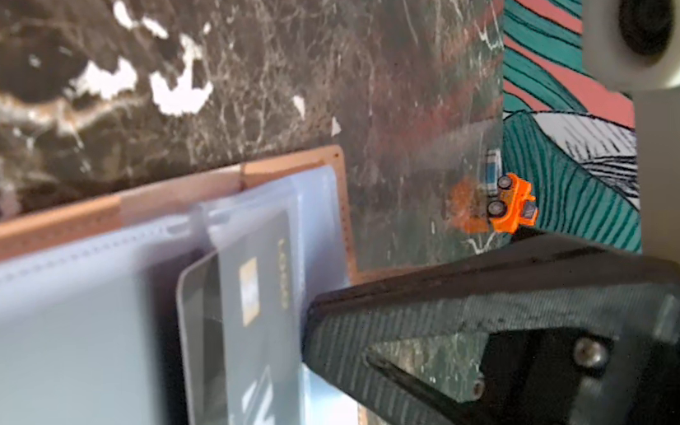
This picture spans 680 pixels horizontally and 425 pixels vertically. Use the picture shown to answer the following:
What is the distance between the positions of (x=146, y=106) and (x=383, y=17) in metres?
0.164

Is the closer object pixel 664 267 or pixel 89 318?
pixel 89 318

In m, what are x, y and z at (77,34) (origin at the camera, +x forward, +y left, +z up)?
(0.084, 0.042, 0.027)

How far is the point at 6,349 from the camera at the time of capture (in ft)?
0.191

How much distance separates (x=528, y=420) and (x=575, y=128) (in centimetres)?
58.5

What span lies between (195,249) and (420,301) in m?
0.065

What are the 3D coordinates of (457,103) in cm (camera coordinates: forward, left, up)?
(39.6, -6.9, 6.4)

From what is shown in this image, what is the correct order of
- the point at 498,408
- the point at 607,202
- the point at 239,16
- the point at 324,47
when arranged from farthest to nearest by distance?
the point at 607,202 → the point at 324,47 → the point at 498,408 → the point at 239,16

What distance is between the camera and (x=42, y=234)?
0.068 metres

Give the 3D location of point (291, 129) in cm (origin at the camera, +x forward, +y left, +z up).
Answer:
(15.8, 1.5, 2.1)

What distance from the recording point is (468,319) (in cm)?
14.2

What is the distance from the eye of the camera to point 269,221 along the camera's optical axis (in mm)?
125

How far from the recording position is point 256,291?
4.56 inches

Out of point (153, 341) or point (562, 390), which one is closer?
point (153, 341)

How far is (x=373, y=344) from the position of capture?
14.3 cm

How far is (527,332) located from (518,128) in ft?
1.900

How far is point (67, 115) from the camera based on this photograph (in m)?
0.081

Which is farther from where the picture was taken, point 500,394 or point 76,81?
point 500,394

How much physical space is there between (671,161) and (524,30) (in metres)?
0.585

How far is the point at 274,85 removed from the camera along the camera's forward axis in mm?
149

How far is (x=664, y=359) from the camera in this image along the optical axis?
0.460 feet

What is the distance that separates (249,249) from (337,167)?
0.072 m

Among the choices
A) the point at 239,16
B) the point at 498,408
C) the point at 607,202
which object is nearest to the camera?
the point at 239,16
